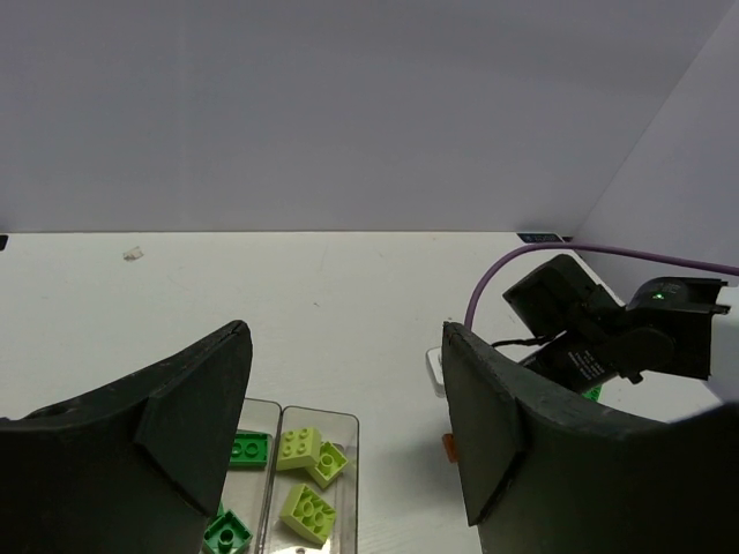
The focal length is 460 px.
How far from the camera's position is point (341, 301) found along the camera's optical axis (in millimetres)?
663

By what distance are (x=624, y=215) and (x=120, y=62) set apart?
0.901 metres

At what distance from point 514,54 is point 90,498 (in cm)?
74.8

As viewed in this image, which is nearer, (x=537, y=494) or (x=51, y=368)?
(x=537, y=494)

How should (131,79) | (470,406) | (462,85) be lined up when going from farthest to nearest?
(462,85)
(131,79)
(470,406)

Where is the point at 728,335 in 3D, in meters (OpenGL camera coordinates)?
(0.258, -0.038, -0.314)

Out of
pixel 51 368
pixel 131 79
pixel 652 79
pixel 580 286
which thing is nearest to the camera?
pixel 580 286

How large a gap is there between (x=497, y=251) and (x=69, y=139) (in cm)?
70.3

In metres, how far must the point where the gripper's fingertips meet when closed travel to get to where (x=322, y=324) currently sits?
0.477

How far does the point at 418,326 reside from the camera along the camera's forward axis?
0.665 meters

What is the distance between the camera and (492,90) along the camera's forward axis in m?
0.692

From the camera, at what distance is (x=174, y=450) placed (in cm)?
8.9

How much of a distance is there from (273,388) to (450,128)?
1.571 feet

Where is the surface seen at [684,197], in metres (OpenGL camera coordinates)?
(0.574, 0.148, -0.795)

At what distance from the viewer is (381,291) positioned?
0.700m

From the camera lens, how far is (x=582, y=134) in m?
0.812

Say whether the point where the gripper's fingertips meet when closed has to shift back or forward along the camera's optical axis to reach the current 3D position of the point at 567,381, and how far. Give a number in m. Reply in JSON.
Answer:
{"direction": "forward", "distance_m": 0.255}

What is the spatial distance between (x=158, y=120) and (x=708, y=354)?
619 mm

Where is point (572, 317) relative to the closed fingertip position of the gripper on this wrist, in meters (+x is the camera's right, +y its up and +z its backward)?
(0.190, -0.015, -0.245)

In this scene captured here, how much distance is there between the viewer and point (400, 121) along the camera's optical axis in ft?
2.225

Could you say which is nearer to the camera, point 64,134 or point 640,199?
point 64,134

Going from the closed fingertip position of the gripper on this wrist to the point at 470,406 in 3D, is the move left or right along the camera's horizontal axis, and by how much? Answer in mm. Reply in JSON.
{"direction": "right", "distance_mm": 32}

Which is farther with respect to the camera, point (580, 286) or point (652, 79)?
point (652, 79)

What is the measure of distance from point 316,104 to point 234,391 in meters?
0.561

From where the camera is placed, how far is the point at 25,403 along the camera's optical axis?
44.9cm

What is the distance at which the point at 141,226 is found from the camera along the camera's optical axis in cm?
66.3

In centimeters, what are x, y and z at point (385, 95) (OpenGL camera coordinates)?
(3.4, 26.4, -64.1)
